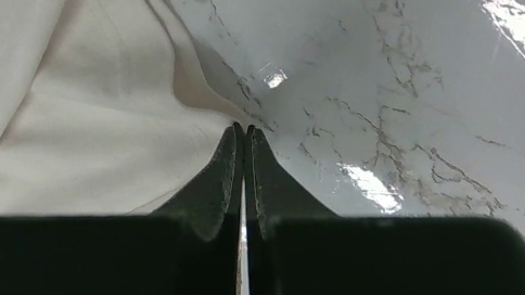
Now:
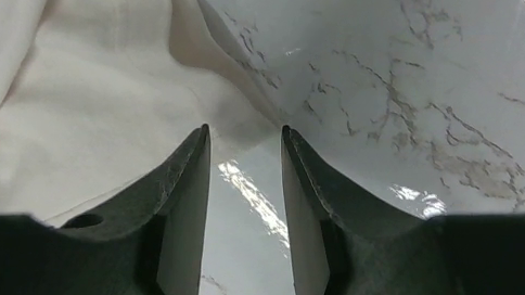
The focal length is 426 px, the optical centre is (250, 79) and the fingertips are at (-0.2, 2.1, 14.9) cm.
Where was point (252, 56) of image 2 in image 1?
[249, 102]
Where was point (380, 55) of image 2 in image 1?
[369, 102]
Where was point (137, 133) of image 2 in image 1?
[137, 173]
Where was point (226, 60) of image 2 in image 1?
[225, 105]
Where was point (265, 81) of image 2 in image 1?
[261, 125]
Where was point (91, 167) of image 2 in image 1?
[89, 205]
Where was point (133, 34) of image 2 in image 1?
[137, 80]
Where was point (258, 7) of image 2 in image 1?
[254, 57]
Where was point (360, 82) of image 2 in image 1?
[352, 127]
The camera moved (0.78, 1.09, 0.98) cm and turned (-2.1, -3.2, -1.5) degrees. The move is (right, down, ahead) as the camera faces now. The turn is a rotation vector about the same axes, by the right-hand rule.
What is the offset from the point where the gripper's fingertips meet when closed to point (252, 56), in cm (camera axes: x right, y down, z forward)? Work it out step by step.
In image 1: (249, 102)
Lens distortion: small
With the camera's turn undone = (249, 102) rotated by (2.1, 3.2, 1.5) degrees = (272, 87)
Shift in y = 87 - 56 = 31 px
Pixels from centre = 87 - 79 = 8 px
Depth = (focal length * move down - pixels from centre * move ahead) / shift = (426 * 1.09 - 8 * 0.98) / 31 = (464.34 - 7.84) / 31 = 456.5 / 31 = 14.7 cm
Right of the camera = (x - centre x) * depth / focal length = (252 - 250) * 14.7 / 426 = 0.1 cm
Down from the camera = (y - centre y) * depth / focal length = (56 - 79) * 14.7 / 426 = -0.8 cm
From the fingertips = (right, down, depth) - fingertips = (0.1, -0.8, 14.7) - (-0.2, 2.1, 14.9) = (0.3, -2.9, -0.2) cm
Between the fingers? no
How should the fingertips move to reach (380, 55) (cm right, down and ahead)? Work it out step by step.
In image 1: (369, 102)
Lens distortion: small
With the camera's turn undone = (369, 102) rotated by (2.1, 3.2, 1.5) degrees = (394, 90)
Shift in y = 90 - 55 = 35 px
Pixels from centre = 90 - 79 = 11 px
Depth = (focal length * move down - pixels from centre * move ahead) / shift = (426 * 1.09 - 11 * 0.98) / 35 = (464.34 - 10.78) / 35 = 453.56 / 35 = 13.0 cm
Right of the camera = (x - centre x) * depth / focal length = (380 - 250) * 13.0 / 426 = 4.0 cm
Down from the camera = (y - centre y) * depth / focal length = (55 - 79) * 13.0 / 426 = -0.7 cm
From the fingertips = (right, down, depth) - fingertips = (4.0, -0.7, 13.0) - (-0.2, 2.1, 14.9) = (4.2, -2.8, -1.9) cm
Between the fingers? no
